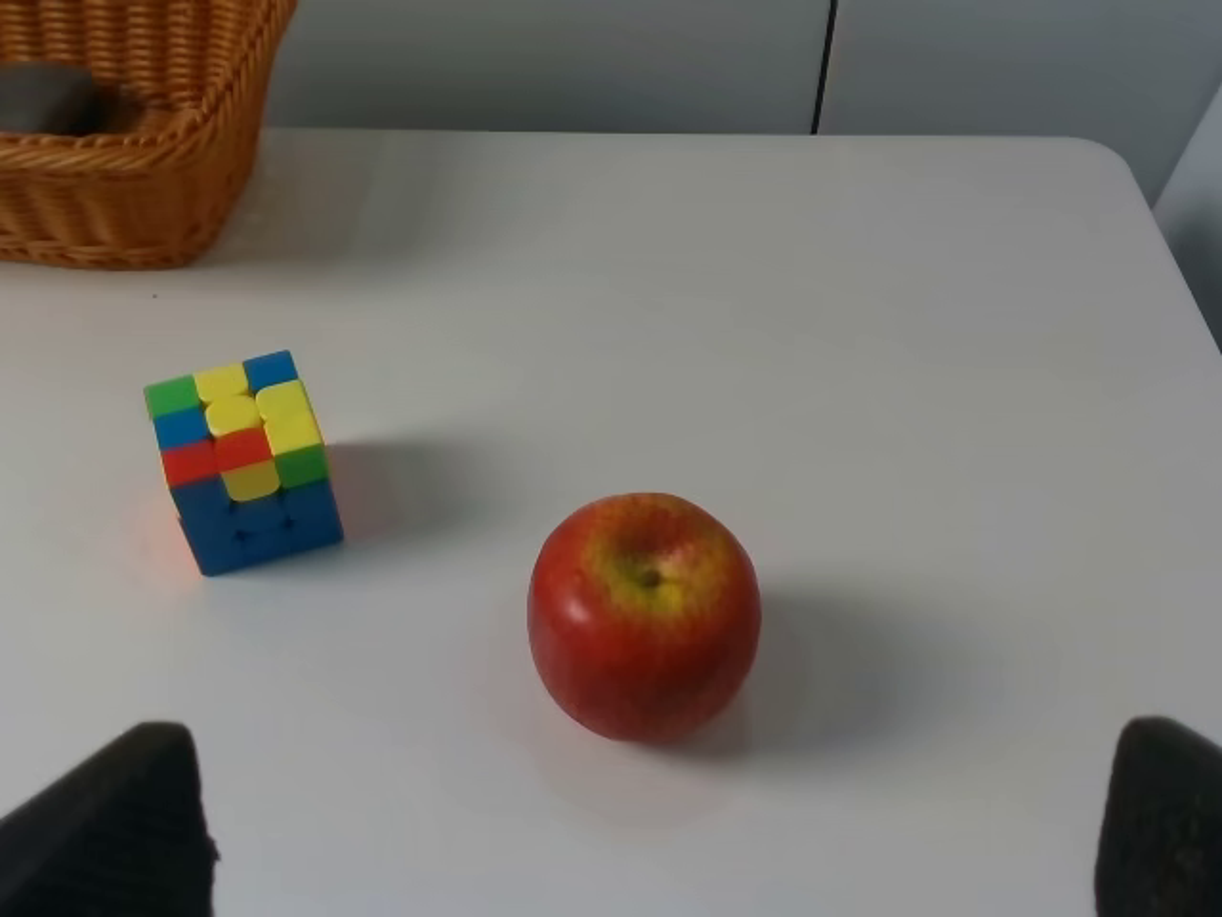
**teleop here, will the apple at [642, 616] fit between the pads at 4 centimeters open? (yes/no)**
no

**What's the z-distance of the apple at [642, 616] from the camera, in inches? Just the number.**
13.8

